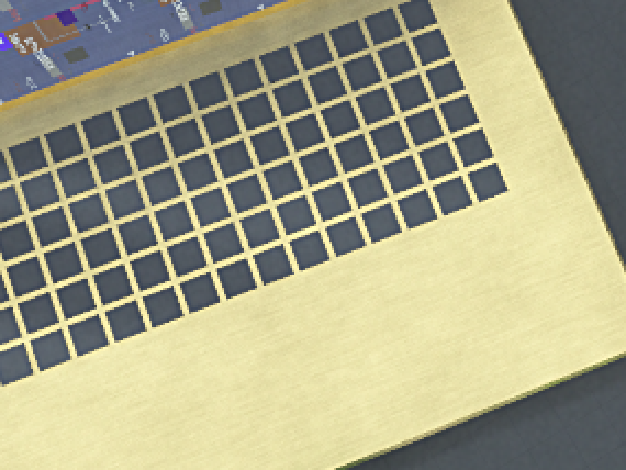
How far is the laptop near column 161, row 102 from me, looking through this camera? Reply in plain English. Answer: The distance from the camera to the laptop near column 161, row 102 comes out to 22.6 inches.
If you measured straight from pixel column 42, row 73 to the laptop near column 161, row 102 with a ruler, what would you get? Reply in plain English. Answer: Pixel column 42, row 73 and the laptop near column 161, row 102 are 2.3 inches apart.
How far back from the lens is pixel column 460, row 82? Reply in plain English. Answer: From the viewpoint of this photo, pixel column 460, row 82 is 22.3 inches away.
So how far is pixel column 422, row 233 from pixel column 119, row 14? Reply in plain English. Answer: The direct distance between pixel column 422, row 233 and pixel column 119, row 14 works out to 7.0 inches.
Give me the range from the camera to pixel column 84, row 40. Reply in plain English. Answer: From the viewpoint of this photo, pixel column 84, row 40 is 21.3 inches away.
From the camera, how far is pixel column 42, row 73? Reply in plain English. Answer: The camera is separated from pixel column 42, row 73 by 21.9 inches.
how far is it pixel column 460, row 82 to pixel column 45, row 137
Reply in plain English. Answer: The distance from pixel column 460, row 82 to pixel column 45, row 137 is 8.3 inches.
